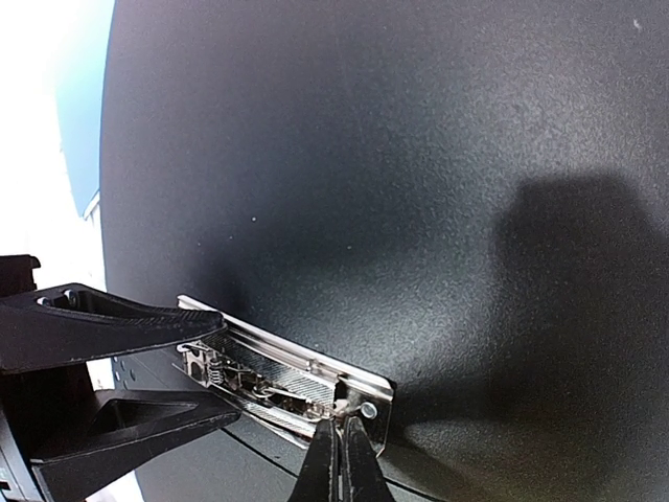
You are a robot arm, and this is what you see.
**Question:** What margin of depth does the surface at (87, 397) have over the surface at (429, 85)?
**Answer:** approximately 2.9 cm

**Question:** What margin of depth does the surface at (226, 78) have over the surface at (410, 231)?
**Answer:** approximately 3.6 cm

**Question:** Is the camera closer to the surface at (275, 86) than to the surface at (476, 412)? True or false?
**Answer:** false

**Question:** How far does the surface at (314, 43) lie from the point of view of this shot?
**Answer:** approximately 9.9 cm

